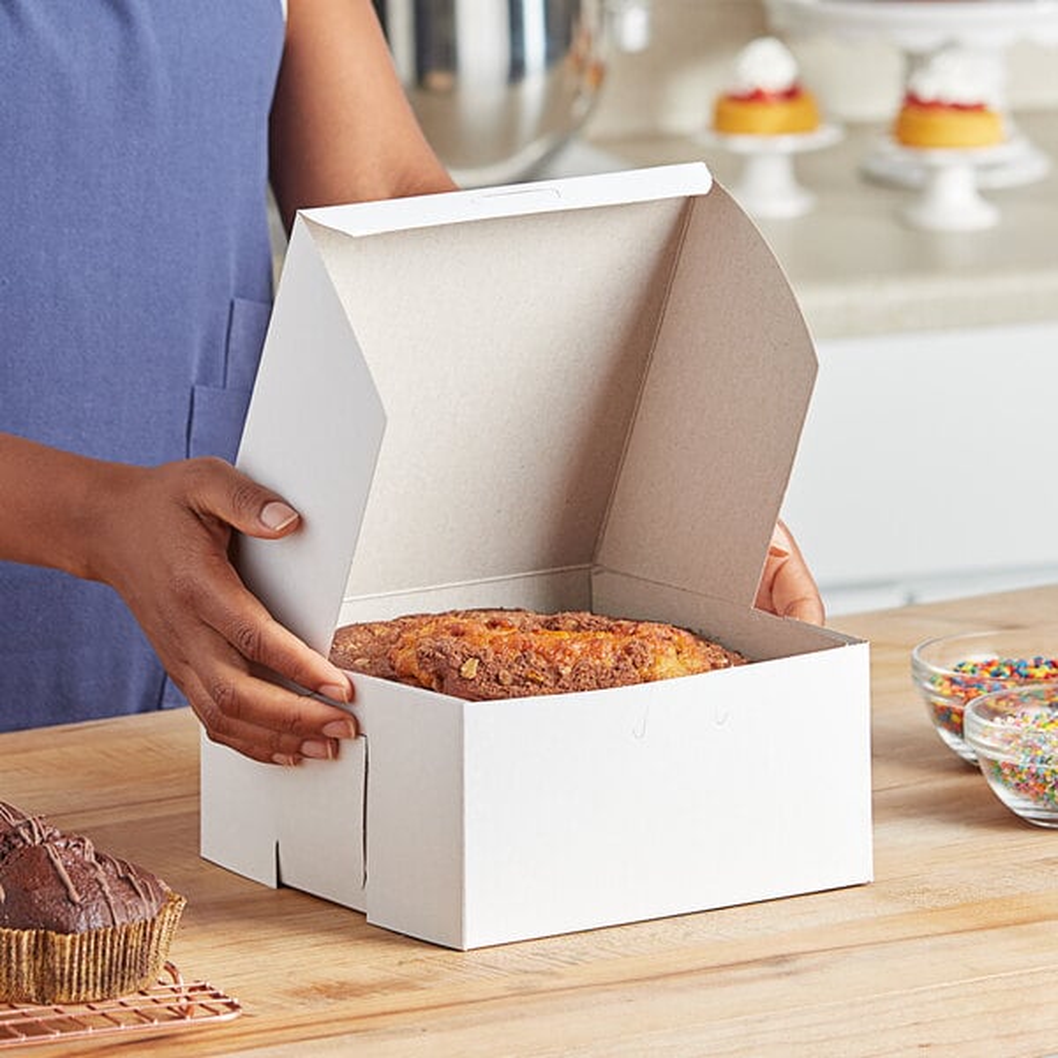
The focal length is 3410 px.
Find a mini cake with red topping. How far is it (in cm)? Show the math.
Position in the image: (766, 96)
Edges: (753, 134), (782, 43)
Size in the image = sqrt((782 - 753)**2 + (134 - 43)**2) = 96 px
Actual size ~ 7.2 cm
Distance = focal length * actual size / size in the image = 3410 * 7.2 / 96 = 255.8 cm
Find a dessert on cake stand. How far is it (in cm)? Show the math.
Position in the image: (767, 129)
Edges: (759, 37), (776, 216)
Size in the image = sqrt((776 - 759)**2 + (216 - 37)**2) = 180 px
Actual size ~ 13.5 cm
Distance = focal length * actual size / size in the image = 3410 * 13.5 / 180 = 255.8 cm
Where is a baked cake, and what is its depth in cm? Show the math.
Position in the image: (524, 653)
Edges: (334, 649), (743, 660)
Size in the image = sqrt((743 - 334)**2 + (660 - 649)**2) = 409 px
Actual size ~ 17.4 cm
Distance = focal length * actual size / size in the image = 3410 * 17.4 / 409 = 145.1 cm
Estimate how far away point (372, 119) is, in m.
1.812
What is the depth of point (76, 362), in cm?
176.2
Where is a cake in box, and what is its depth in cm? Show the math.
Position in the image: (545, 503)
Edges: (514, 186), (577, 926)
Size in the image = sqrt((577 - 514)**2 + (926 - 186)**2) = 743 px
Actual size ~ 31.9 cm
Distance = focal length * actual size / size in the image = 3410 * 31.9 / 743 = 146.4 cm
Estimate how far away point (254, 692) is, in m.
1.433
